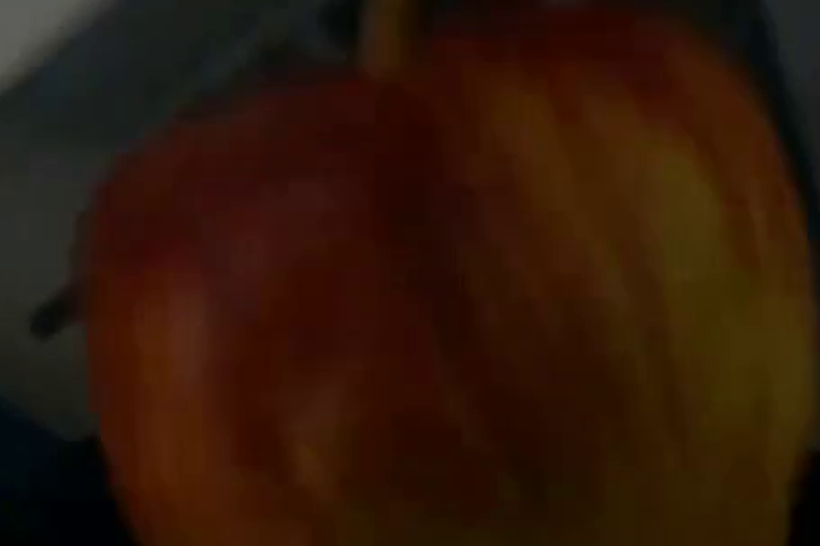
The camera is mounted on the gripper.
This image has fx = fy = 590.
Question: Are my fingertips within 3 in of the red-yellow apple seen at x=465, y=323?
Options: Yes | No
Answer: Yes

